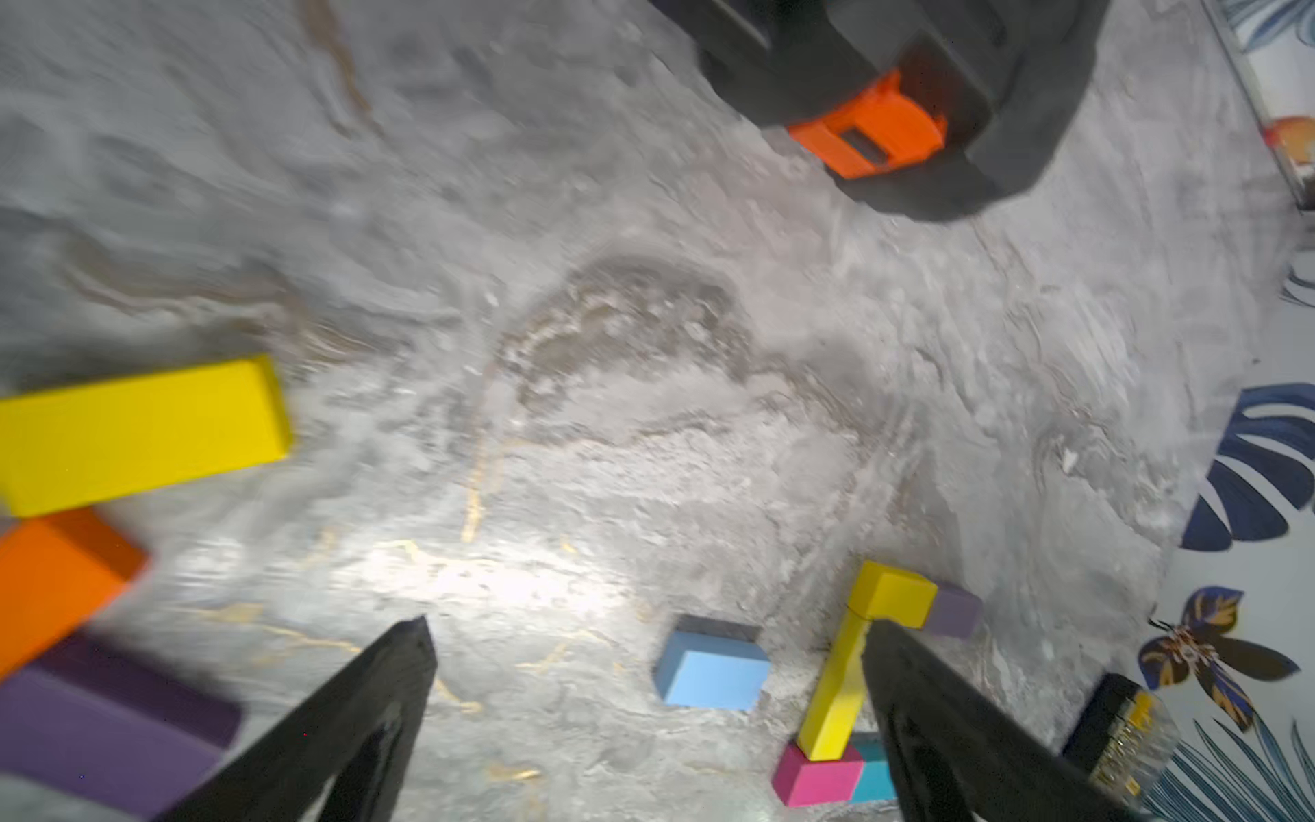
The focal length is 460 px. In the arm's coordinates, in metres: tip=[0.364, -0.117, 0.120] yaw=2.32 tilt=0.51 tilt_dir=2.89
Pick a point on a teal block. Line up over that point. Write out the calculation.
Teal block: pixel (874, 789)
Going straight down, the gripper lands at: (538, 470)
Gap right in the picture ≈ 0.216 m
Gap up in the picture ≈ -0.251 m
Picture right, in the arm's axes = (cos(yaw), sin(yaw)) = (cos(2.32), sin(2.32)) = (-0.681, 0.732)
Picture up, in the arm's axes = (-sin(yaw), cos(yaw)) = (-0.732, -0.681)
Move = gap right × picture right + gap up × picture up = 0.216 × (-0.681, 0.732) + (-0.251) × (-0.732, -0.681) = (0.037, 0.329) m
New position = tip + move = (0.364, -0.117) + (0.037, 0.329) = (0.401, 0.212) m
Distance to move = √(0.037² + 0.329²) = 0.331 m
Lined up already (within 0.02 m)? 0.331 ≥ 0.02, so no
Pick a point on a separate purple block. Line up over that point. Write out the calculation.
Separate purple block: pixel (107, 731)
Going straight down, the gripper lands at: (538, 470)
Gap right in the picture ≈ -0.132 m
Gap up in the picture ≈ -0.051 m
Picture right, in the arm's axes = (cos(yaw), sin(yaw)) = (cos(2.32), sin(2.32)) = (-0.681, 0.732)
Picture up, in the arm's axes = (-sin(yaw), cos(yaw)) = (-0.732, -0.681)
Move = gap right × picture right + gap up × picture up = -0.132 × (-0.681, 0.732) + (-0.051) × (-0.732, -0.681) = (0.127, -0.062) m
New position = tip + move = (0.364, -0.117) + (0.127, -0.062) = (0.491, -0.179) m
Distance to move = √(0.127² + (-0.062)²) = 0.141 m
Lined up already (within 0.02 m)? 0.141 ≥ 0.02, so no
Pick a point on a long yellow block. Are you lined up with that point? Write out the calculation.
Long yellow block: pixel (842, 689)
Going straight down, the gripper lands at: (538, 470)
Gap right in the picture ≈ 0.174 m
Gap up in the picture ≈ -0.158 m
Picture right, in the arm's axes = (cos(yaw), sin(yaw)) = (cos(2.32), sin(2.32)) = (-0.681, 0.732)
Picture up, in the arm's axes = (-sin(yaw), cos(yaw)) = (-0.732, -0.681)
Move = gap right × picture right + gap up × picture up = 0.174 × (-0.681, 0.732) + (-0.158) × (-0.732, -0.681) = (-0.003, 0.235) m
New position = tip + move = (0.364, -0.117) + (-0.003, 0.235) = (0.361, 0.118) m
Distance to move = √((-0.003)² + 0.235²) = 0.235 m
Lined up (within 0.02 m)? 0.235 ≥ 0.02, so no
